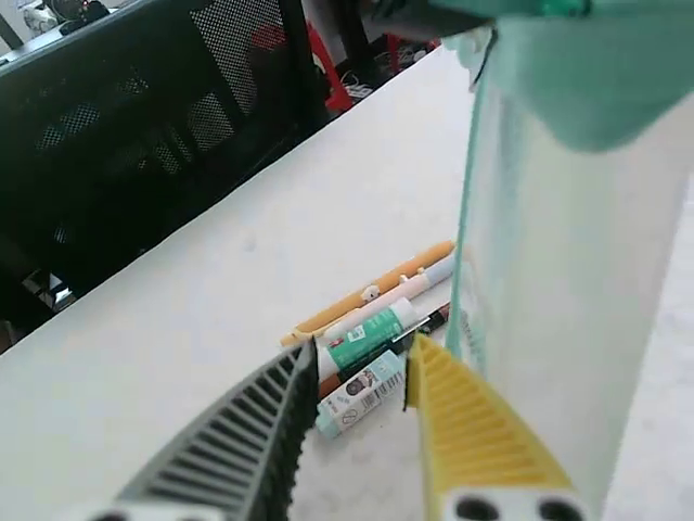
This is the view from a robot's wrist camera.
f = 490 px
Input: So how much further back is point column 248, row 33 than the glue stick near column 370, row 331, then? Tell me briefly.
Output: by 10.0 inches
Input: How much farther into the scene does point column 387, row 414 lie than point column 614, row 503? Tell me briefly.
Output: 2.7 inches behind.
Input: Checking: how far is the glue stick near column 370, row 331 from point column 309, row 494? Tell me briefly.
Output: About 4.0 inches.
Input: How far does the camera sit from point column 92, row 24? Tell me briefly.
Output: About 17.1 inches from the camera.
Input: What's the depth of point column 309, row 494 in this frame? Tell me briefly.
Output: About 10.6 inches from the camera.
